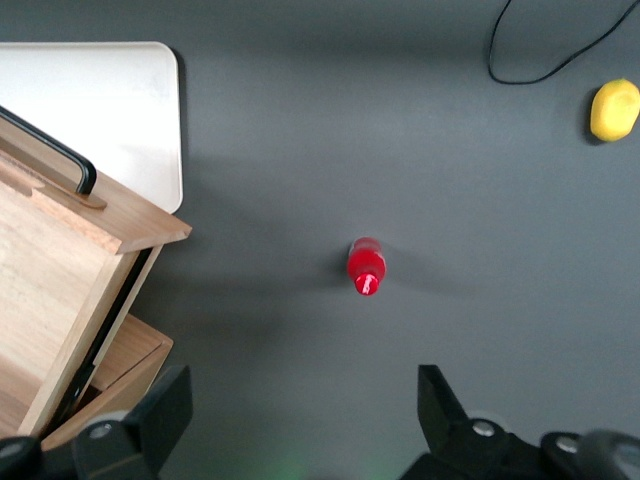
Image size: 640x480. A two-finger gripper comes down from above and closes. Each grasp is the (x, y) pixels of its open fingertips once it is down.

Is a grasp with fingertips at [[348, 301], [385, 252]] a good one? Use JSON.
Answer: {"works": true}

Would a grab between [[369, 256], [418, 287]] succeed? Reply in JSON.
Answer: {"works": false, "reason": "slips"}

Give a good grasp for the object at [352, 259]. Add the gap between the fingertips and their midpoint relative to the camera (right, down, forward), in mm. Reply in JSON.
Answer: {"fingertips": [[345, 275], [389, 271]], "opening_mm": 52, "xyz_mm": [51, 40, 465]}

